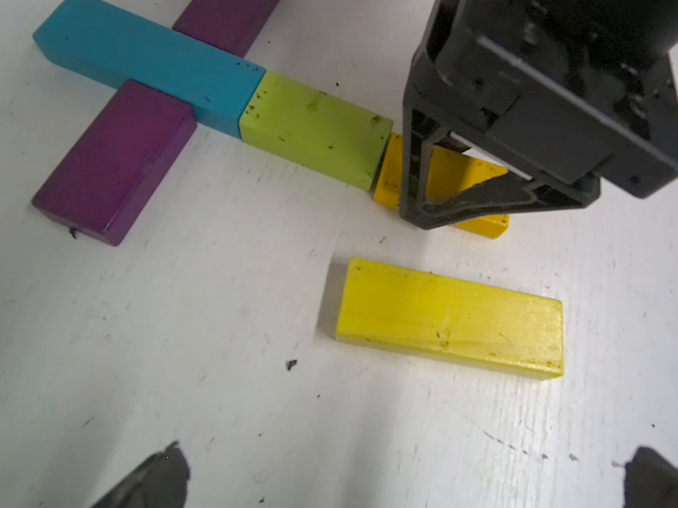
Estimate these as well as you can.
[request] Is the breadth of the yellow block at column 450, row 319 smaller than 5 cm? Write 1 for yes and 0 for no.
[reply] 1
